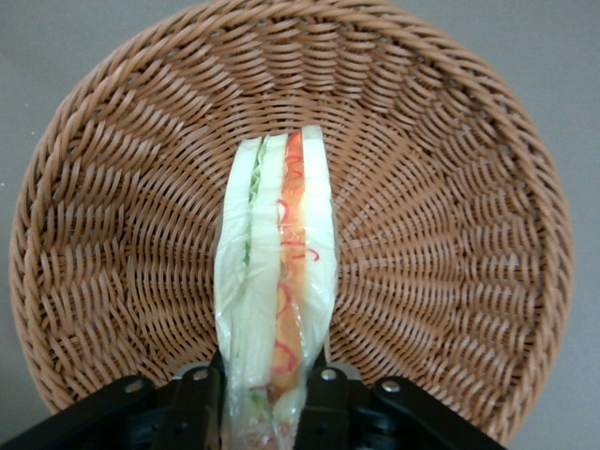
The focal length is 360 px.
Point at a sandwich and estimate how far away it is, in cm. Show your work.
Pixel: (276, 290)
Edges: (214, 287), (337, 287)
Size in pixels = 337 - 214 = 123 px
Real size ≈ 4.8 cm
Depth = focal length * real size / size in pixels = 360 * 4.8 / 123 = 14.0 cm
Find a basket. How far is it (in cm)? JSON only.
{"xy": [450, 188], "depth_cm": 22.9}
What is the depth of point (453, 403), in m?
0.219
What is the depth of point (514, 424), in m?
0.197
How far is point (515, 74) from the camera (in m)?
0.240
